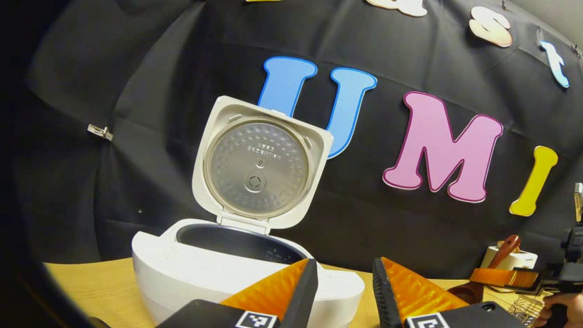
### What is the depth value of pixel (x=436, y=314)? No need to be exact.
Roughly 6cm.

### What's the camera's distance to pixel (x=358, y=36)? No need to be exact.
Roughly 57cm.

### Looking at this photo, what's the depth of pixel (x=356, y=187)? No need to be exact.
Roughly 59cm.

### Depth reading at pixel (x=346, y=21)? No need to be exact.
Roughly 58cm.

